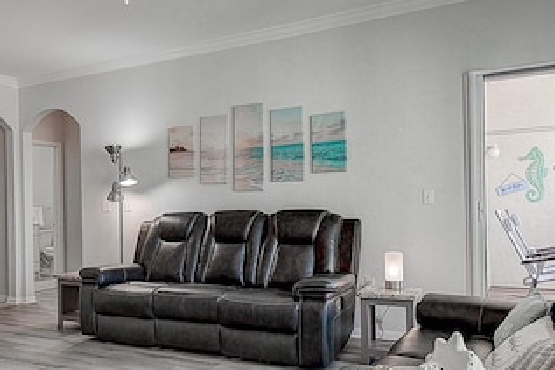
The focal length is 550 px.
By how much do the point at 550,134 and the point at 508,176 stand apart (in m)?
0.73

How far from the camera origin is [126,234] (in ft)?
18.7

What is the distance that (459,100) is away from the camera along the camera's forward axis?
429 cm

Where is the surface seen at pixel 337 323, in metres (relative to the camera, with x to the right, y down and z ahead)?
(0.41, 0.98, 3.91)

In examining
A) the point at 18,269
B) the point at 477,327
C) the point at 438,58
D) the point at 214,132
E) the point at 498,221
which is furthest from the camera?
the point at 498,221

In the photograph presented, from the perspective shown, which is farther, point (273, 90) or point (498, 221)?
point (498, 221)

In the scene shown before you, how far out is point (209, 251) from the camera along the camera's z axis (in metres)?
4.82

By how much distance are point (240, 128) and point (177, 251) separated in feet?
4.16

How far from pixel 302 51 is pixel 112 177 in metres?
2.44

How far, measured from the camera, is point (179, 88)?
5467 mm

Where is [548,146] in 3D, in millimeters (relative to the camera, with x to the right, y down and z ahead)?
(3517, -488, 7599)

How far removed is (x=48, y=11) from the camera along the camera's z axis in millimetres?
4325

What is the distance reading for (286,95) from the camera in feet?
16.2

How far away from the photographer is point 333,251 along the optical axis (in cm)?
439

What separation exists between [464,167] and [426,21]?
3.82ft

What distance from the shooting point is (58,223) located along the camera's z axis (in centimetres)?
757

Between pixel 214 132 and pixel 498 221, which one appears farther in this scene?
pixel 498 221

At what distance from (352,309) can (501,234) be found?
4.18 meters

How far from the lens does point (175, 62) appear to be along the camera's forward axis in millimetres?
5494

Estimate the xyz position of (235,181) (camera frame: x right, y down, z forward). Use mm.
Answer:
(-405, -27, 5150)

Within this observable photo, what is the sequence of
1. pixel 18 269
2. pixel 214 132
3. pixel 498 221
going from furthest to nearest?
1. pixel 498 221
2. pixel 18 269
3. pixel 214 132

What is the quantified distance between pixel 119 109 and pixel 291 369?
11.1ft

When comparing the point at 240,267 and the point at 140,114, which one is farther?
the point at 140,114
